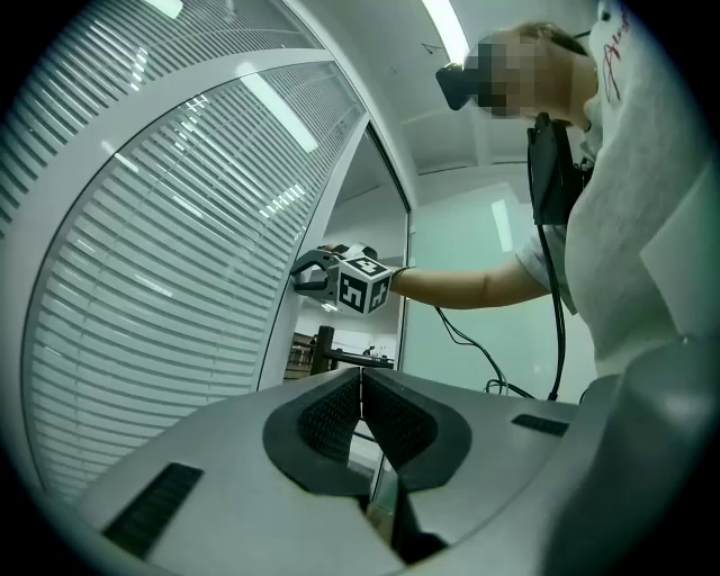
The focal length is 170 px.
Question: Tell which is farther away: the spot at pixel [307, 249] or the spot at pixel [498, 228].
Answer: My answer is the spot at pixel [498, 228].

Question: What's the depth of the spot at pixel [449, 213] in this frame, in feet? A rough figure will do.
Answer: Somewhere near 4 ft.

Question: Say the depth of the spot at pixel [404, 146]. Give it in feet. A rough figure will do.
Answer: Its depth is about 6 ft.

Question: Estimate depth: the spot at pixel [386, 341]. Give it in feet. A rough figure will do.
Answer: That's 10 ft.

